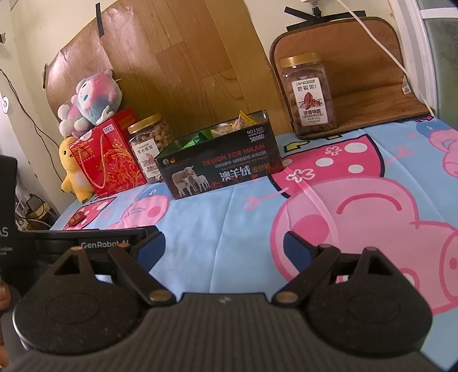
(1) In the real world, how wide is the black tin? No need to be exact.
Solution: 198 millimeters.
